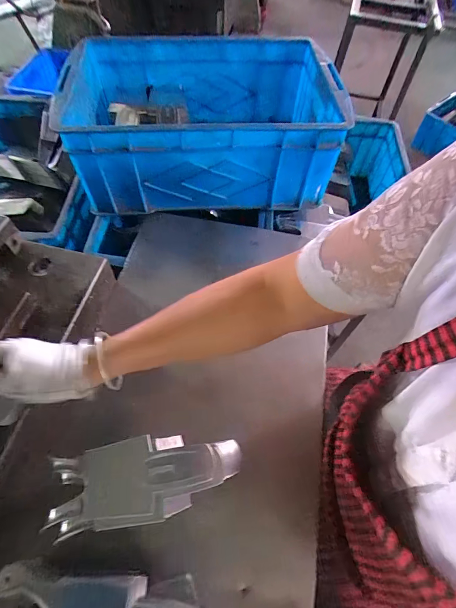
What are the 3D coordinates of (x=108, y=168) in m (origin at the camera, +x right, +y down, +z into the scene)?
(-0.191, -0.218, 0.515)

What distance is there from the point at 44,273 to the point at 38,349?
18.4 cm

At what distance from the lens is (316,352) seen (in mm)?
469

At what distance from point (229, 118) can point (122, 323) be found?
53.2 centimetres

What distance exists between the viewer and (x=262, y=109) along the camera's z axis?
71.9 centimetres

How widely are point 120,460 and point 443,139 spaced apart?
67.98 inches

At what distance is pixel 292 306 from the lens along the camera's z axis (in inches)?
12.55

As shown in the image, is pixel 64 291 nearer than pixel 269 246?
Yes

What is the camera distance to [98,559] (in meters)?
0.357

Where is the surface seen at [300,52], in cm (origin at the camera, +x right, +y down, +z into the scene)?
(14.8, -51.0, 64.5)

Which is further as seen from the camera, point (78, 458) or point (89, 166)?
point (89, 166)

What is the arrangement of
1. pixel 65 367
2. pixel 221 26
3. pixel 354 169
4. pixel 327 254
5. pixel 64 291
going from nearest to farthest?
pixel 327 254 < pixel 65 367 < pixel 64 291 < pixel 354 169 < pixel 221 26

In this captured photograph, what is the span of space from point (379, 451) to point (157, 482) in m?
0.230

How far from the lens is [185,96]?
68.6 centimetres

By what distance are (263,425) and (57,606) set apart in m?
0.279

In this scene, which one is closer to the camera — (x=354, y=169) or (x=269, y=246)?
(x=269, y=246)

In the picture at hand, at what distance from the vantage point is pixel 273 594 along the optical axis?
35.2cm

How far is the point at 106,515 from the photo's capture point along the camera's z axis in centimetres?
33.1

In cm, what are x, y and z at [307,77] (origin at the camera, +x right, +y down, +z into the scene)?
(16.2, -46.3, 65.2)

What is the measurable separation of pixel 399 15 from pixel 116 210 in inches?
65.79

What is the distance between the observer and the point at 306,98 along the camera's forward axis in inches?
25.86

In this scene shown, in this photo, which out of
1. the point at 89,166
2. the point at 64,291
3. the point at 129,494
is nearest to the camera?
the point at 129,494

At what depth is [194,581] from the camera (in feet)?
1.167
